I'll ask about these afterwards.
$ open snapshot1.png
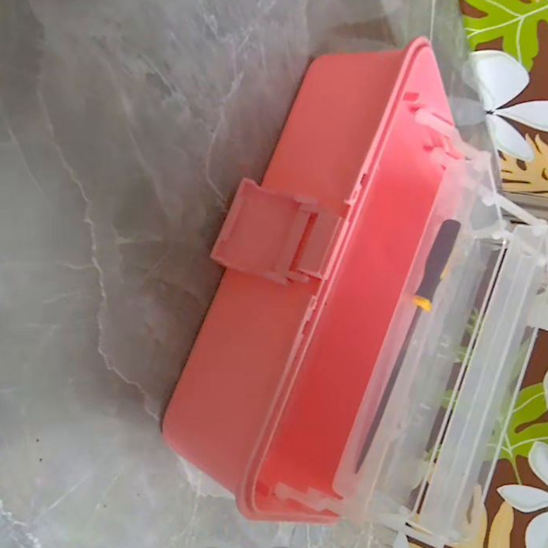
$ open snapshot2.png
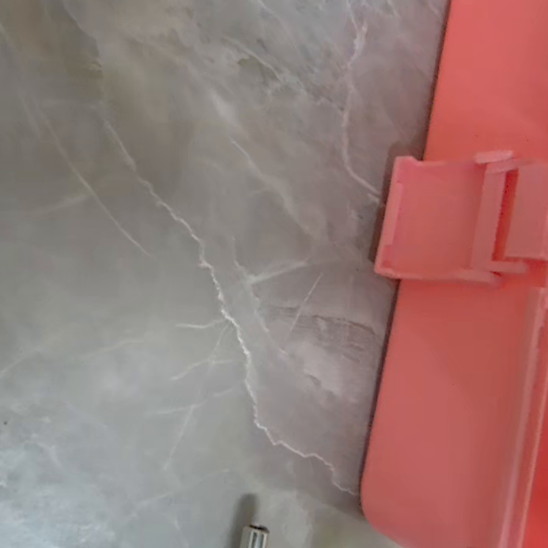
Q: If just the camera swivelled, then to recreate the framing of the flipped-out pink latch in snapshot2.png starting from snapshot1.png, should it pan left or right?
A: left
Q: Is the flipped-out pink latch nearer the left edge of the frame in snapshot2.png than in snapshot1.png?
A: no
